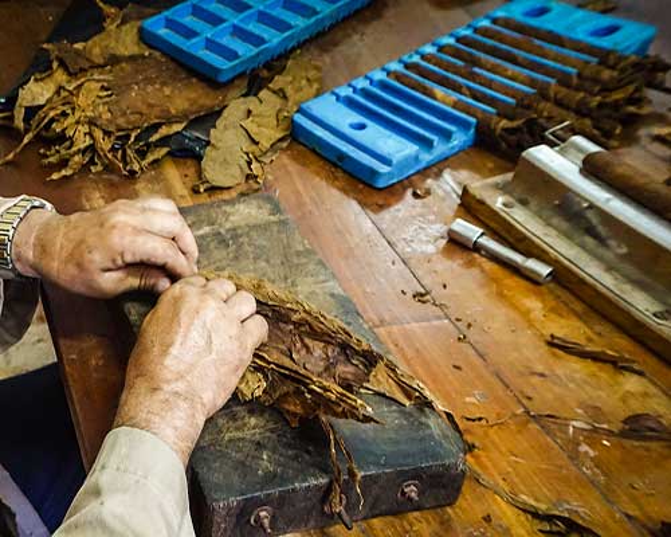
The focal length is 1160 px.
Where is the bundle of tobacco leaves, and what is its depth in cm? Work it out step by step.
Location: (320, 372)
Edge pixels: (215, 273), (368, 420)
Apparent span = √((368 - 215)² + (420 - 273)²) = 212 px
True span ≈ 17.9 cm
Distance from the camera = focal length × true span / apparent span = 1160 × 17.9 / 212 = 97.9 cm
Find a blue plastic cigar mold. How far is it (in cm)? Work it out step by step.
Location: (381, 129)
Edge pixels: (294, 122), (473, 136)
Apparent span = √((473 - 294)² + (136 - 122)²) = 180 px
True span ≈ 20.5 cm
Distance from the camera = focal length × true span / apparent span = 1160 × 20.5 / 180 = 132.1 cm
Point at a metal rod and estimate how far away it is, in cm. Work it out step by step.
Location: (498, 251)
Edge pixels: (450, 226), (550, 278)
Apparent span = √((550 - 450)² + (278 - 226)²) = 113 px
True span ≈ 11.7 cm
Distance from the camera = focal length × true span / apparent span = 1160 × 11.7 / 113 = 120.1 cm
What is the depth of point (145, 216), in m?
1.025
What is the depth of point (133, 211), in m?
1.029
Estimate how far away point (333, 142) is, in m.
1.302
